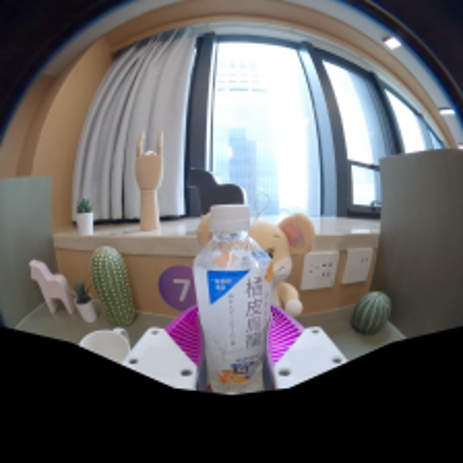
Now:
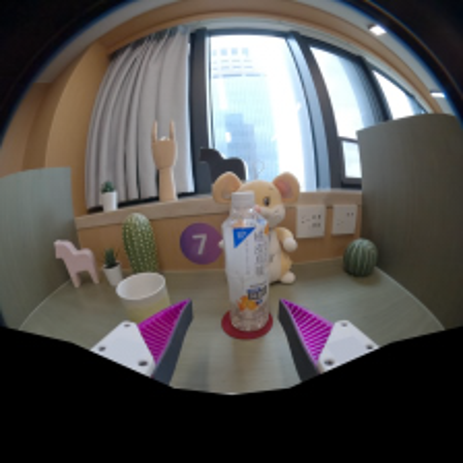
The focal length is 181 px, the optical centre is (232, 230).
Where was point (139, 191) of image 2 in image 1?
[123, 210]
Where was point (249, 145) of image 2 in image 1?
[250, 165]
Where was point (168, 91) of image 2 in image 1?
[165, 98]
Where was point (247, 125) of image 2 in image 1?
[250, 141]
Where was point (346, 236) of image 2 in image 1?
[357, 284]
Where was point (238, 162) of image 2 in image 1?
[235, 189]
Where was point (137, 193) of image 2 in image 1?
[121, 212]
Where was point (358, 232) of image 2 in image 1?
[370, 279]
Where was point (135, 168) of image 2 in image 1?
[121, 183]
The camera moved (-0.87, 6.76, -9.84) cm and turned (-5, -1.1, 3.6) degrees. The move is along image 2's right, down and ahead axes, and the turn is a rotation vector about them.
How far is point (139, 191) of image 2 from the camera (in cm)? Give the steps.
In image 1: (123, 210)
Lens distortion: too large to triangulate
Depth ~ 74.0 cm
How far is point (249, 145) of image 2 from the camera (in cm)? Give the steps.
In image 1: (250, 165)
Lens distortion: too large to triangulate
Depth ~ 102.7 cm
